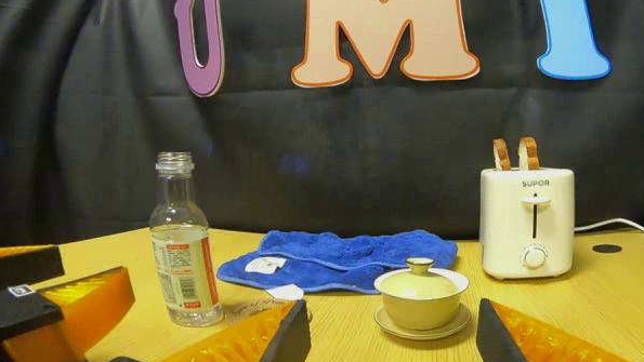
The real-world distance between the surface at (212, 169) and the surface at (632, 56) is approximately 101 cm.
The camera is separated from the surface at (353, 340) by 31 cm.
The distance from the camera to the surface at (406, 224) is 70 cm.
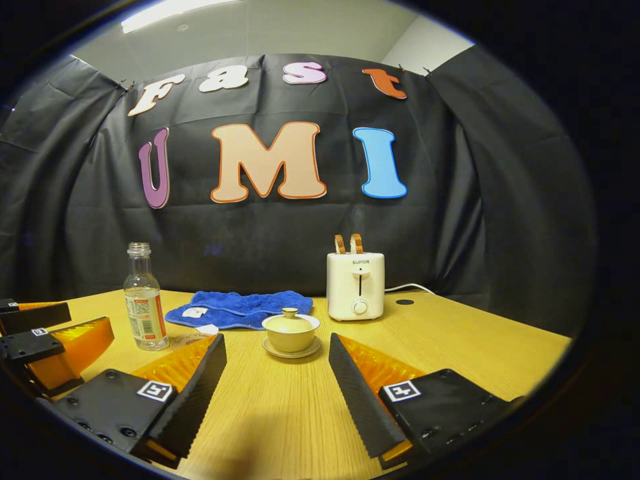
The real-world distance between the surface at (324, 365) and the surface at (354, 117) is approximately 87 cm.
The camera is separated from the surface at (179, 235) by 63 cm.
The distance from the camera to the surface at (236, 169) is 62 cm.
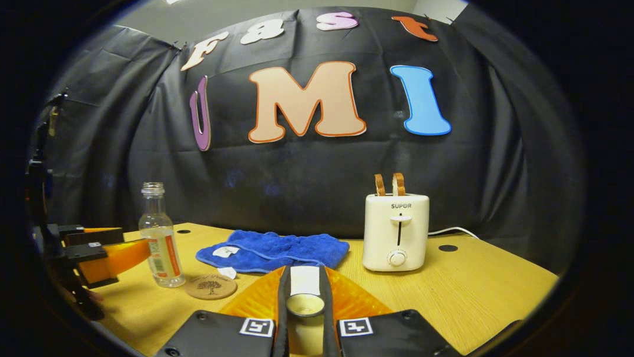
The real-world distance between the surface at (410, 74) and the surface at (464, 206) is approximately 54 cm.
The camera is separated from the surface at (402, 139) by 52 cm.
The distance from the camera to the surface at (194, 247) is 43 cm.
